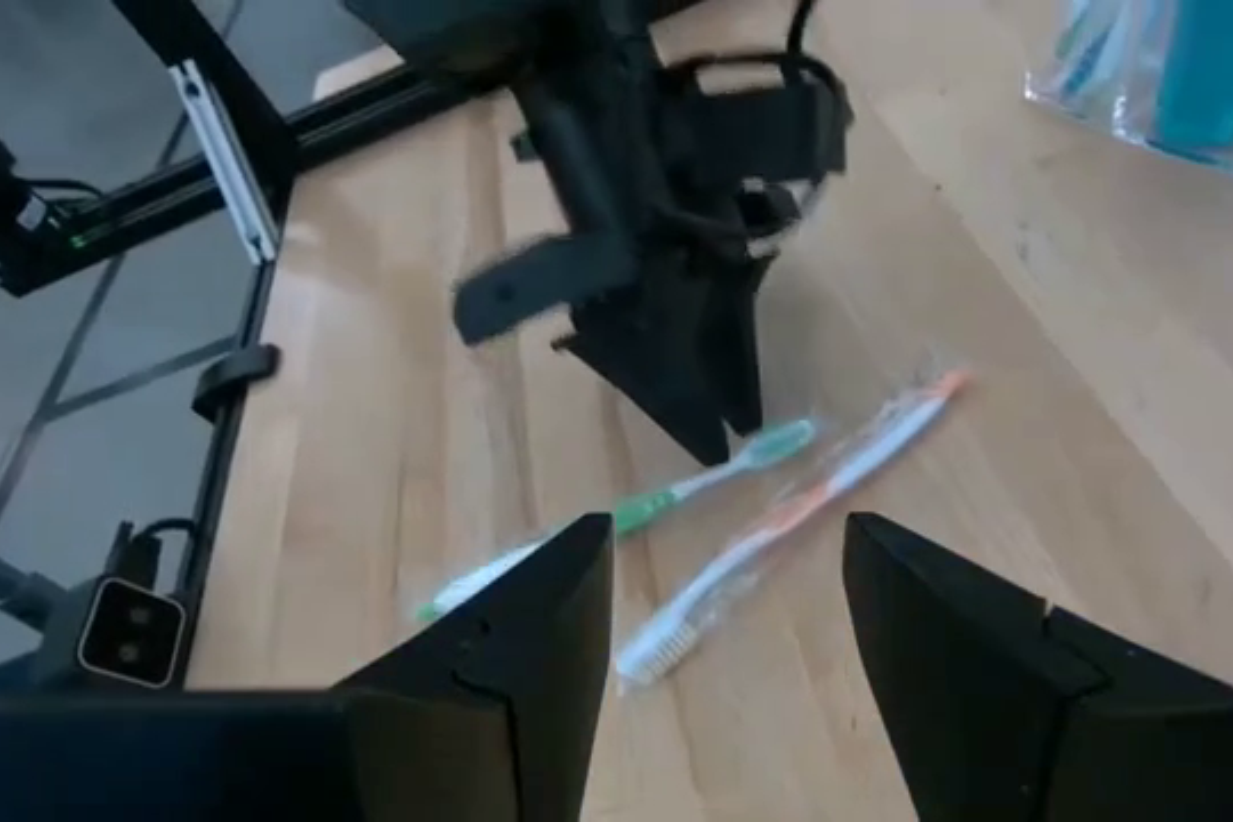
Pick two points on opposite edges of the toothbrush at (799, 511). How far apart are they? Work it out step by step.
Real span: about 18.0 cm
Edges: (624, 679), (943, 375)
Span in the image = sqrt((943 - 624)^2 + (679 - 375)^2) = 441 px
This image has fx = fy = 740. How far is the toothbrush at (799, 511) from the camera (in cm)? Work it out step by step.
Distance from the camera = focal length * real span / span in the image = 740 * 18.0 / 441 = 30.2 cm
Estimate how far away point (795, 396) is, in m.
0.330
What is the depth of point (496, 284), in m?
0.218
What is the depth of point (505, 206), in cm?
49.2
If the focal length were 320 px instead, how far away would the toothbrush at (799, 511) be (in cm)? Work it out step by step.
Distance from the camera = focal length * real span / span in the image = 320 * 18.0 / 441 = 13.1 cm
